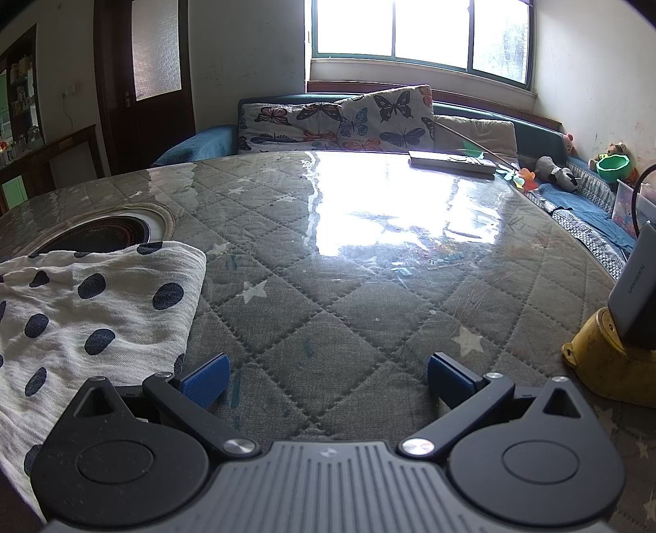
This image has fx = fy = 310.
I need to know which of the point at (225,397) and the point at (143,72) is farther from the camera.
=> the point at (143,72)
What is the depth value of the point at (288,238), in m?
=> around 0.268 m
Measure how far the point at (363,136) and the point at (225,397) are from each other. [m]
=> around 1.701 m
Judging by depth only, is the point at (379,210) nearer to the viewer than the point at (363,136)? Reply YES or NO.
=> YES
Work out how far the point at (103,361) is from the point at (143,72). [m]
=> around 2.751 m
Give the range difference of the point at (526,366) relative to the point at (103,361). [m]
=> around 0.025 m
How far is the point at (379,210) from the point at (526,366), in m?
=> around 0.219 m
